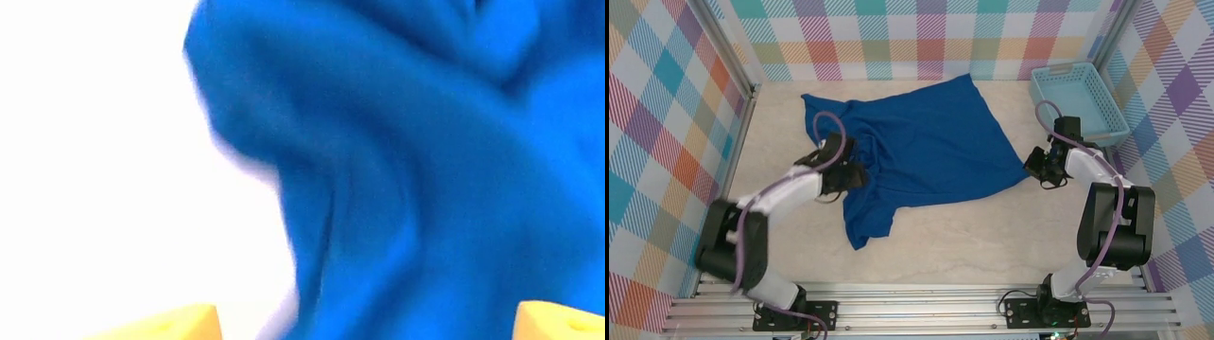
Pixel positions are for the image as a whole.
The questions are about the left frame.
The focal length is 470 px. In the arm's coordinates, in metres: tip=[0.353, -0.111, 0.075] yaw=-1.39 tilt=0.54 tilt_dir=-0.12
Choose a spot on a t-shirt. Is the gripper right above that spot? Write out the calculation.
T-shirt: pixel (466, 159)
Going straight down, the gripper lands at: (335, 272)
Gap right in the picture: about 0.039 m
Gap up in the picture: about 0.036 m
Picture right, in the arm's axes = (cos(yaw), sin(yaw)) = (cos(-1.39), sin(-1.39)) = (0.180, -0.984)
Picture up, in the arm's axes = (-sin(yaw), cos(yaw)) = (0.984, 0.180)
Move = gap right * picture right + gap up * picture up = 0.039 * (0.180, -0.984) + 0.036 * (0.984, 0.180) = (0.042, -0.032) m
Target = tip + move = (0.353, -0.111) + (0.042, -0.032) = (0.395, -0.143) m
Distance to move = sqrt(0.042^2 + (-0.032)^2) = 0.053 m
Lined up (within 0.02 m)? 0.053 >= 0.02, so no
